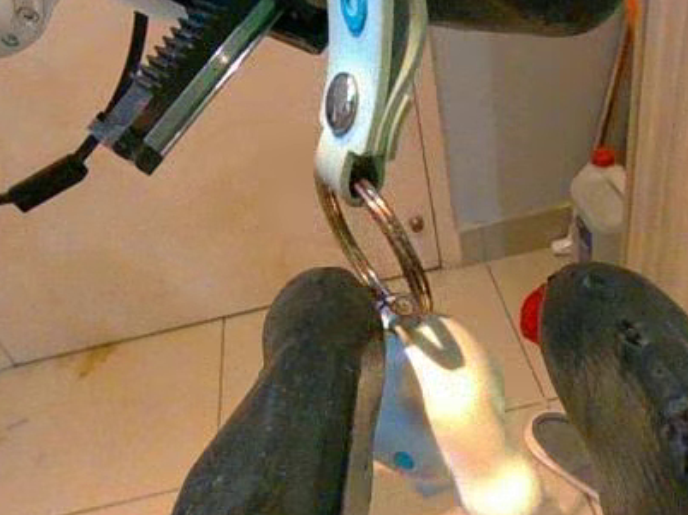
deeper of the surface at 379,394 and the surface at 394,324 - The surface at 394,324
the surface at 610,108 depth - 43 in
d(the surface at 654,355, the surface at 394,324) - 2 in
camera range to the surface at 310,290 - 4 in
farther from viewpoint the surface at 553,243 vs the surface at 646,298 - The surface at 553,243
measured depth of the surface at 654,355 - 3 in
